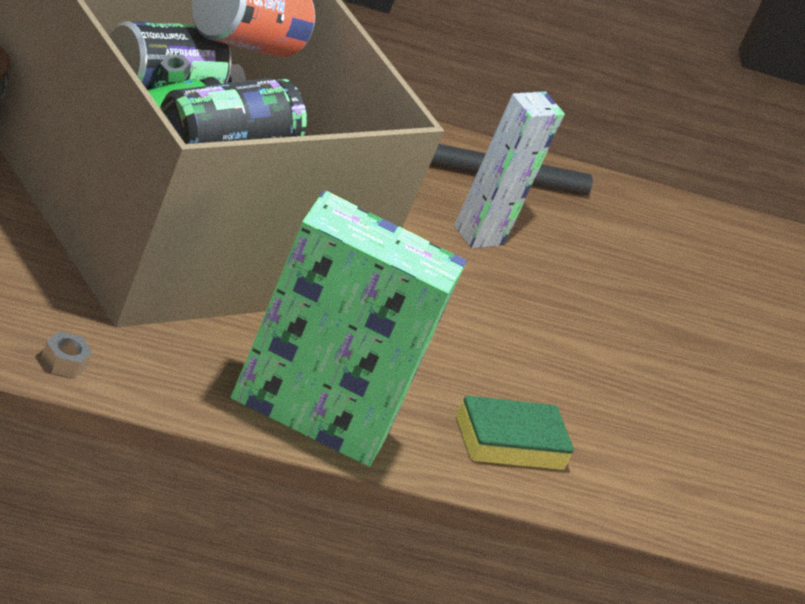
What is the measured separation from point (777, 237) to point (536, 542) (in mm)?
677

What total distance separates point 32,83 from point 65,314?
25.2 centimetres

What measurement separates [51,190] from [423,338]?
0.442 m

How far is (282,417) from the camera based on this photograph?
290.1 centimetres

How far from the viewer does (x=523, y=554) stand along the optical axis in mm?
4371

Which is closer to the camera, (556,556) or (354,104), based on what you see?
(354,104)

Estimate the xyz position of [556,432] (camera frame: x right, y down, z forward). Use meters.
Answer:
(0.151, 0.128, 2.993)

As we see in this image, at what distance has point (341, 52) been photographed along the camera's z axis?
3.098 meters

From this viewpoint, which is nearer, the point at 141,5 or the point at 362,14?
the point at 141,5

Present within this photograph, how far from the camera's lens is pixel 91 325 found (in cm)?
292.2

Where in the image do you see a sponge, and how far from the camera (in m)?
[514, 432], 2.970 m

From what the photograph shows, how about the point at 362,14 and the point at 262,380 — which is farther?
the point at 362,14

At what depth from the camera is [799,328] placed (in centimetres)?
333.3

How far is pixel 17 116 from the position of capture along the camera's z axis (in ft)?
10.016

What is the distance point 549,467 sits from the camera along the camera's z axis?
2.989 m

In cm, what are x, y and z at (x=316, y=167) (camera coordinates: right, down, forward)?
(-8.2, -12.8, 292.0)

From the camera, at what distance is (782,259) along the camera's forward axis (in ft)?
11.248

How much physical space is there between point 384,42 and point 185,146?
2522 millimetres
